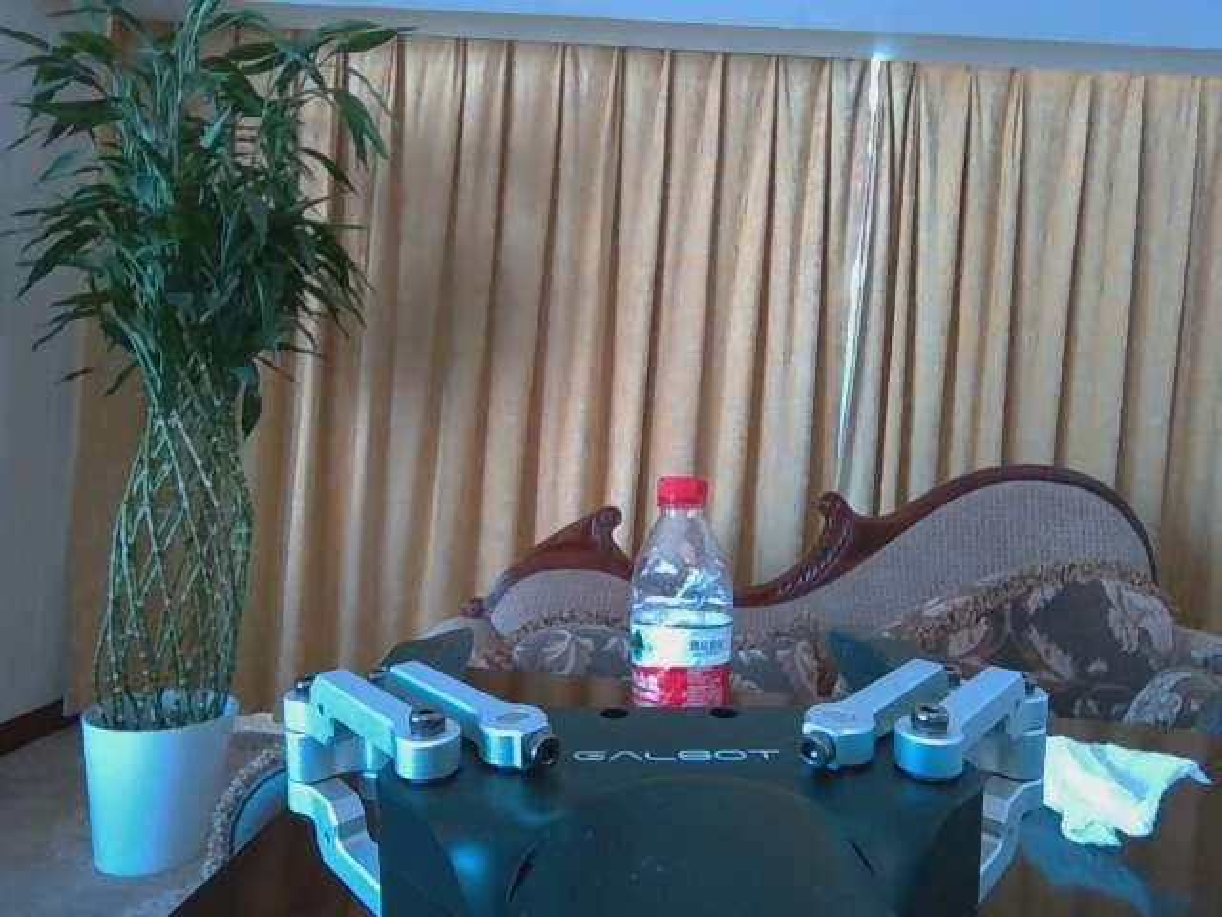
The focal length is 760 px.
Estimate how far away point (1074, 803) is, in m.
0.476
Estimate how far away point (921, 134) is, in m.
2.426
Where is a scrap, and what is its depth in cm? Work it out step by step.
Position in the image: (1117, 789)
Edge pixels: (1114, 846), (1129, 749)
Size in pixels = √((1129 - 1114)² + (846 - 749)²) = 98 px
Actual size ≈ 6.3 cm
Depth = focal length · actual size / size in pixels = 760 · 6.3 / 98 = 48.9 cm
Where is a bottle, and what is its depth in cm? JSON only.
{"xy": [684, 610], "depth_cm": 46.1}
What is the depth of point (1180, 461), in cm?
242.8
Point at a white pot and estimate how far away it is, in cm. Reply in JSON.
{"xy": [153, 784], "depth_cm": 169.0}
